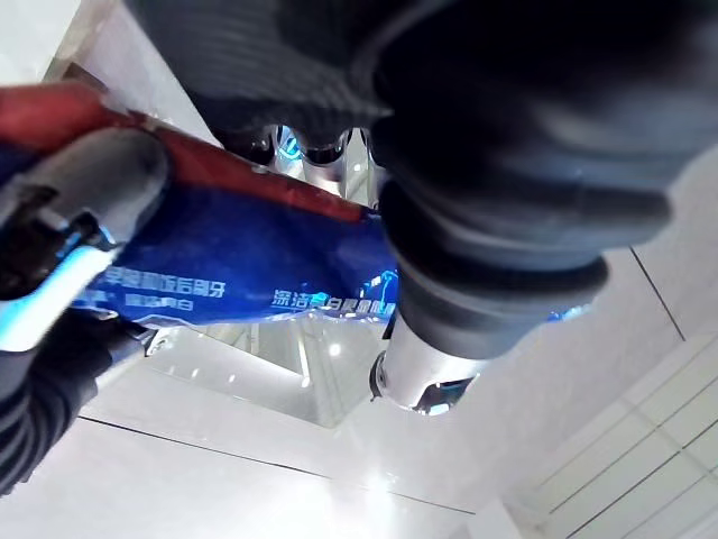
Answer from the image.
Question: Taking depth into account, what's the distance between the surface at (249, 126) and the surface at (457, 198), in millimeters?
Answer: Approximately 59 mm.

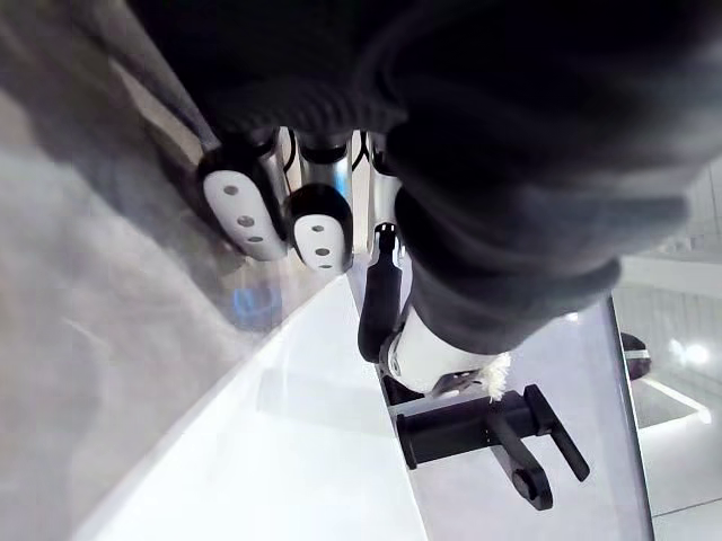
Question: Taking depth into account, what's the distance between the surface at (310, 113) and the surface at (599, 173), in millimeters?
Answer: Approximately 47 mm.

